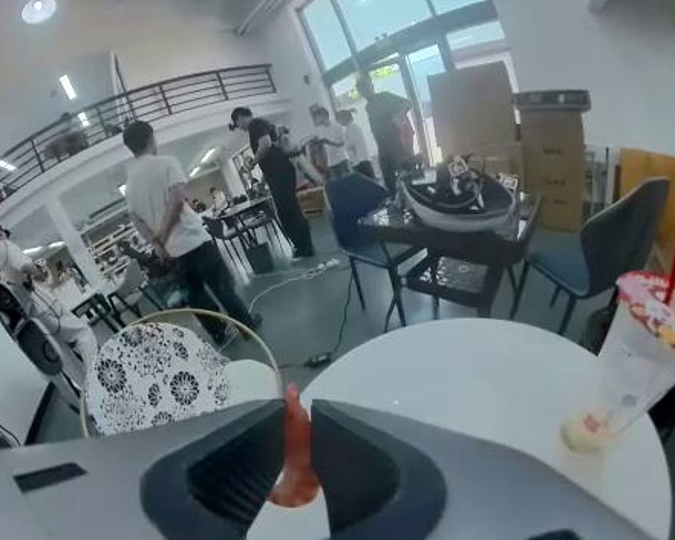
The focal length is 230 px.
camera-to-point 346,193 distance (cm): 133
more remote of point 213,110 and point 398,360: point 213,110
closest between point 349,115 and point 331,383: point 331,383
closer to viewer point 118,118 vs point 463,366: point 463,366
